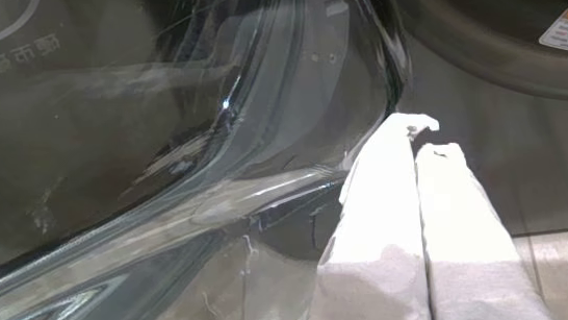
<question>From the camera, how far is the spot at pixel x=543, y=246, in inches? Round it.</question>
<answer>around 30 inches</answer>
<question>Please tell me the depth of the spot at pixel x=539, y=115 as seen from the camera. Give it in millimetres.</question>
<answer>around 533 millimetres</answer>
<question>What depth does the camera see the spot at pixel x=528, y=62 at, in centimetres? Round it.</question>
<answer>around 50 centimetres</answer>
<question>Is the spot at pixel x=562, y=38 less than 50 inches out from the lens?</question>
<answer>yes</answer>
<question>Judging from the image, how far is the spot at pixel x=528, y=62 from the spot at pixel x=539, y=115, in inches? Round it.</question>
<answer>around 2 inches</answer>
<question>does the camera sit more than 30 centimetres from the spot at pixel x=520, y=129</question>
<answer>yes</answer>
